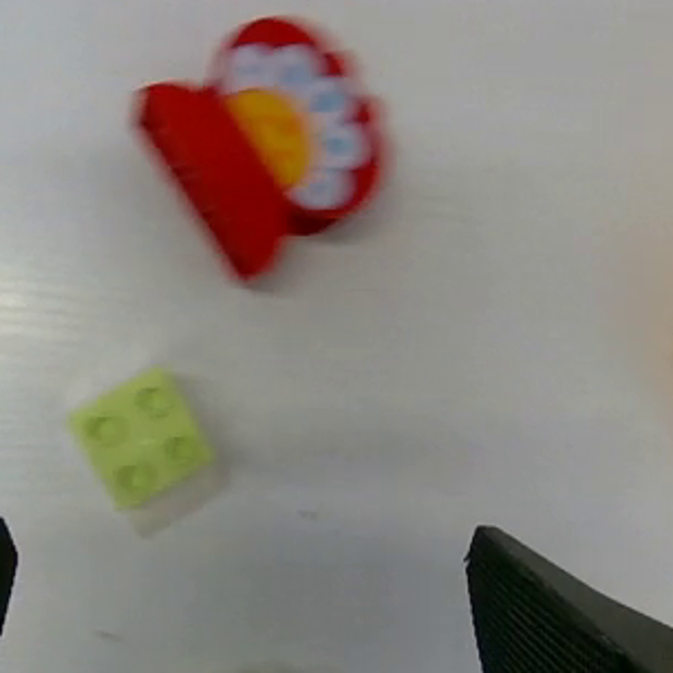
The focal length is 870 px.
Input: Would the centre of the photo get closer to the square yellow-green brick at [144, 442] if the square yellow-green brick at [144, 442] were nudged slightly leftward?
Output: no
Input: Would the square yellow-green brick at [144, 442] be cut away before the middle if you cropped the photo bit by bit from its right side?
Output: no
